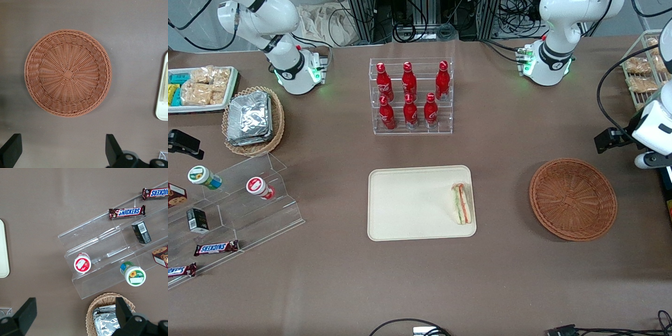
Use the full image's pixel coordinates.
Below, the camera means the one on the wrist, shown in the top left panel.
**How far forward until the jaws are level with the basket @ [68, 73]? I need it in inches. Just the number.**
14.5

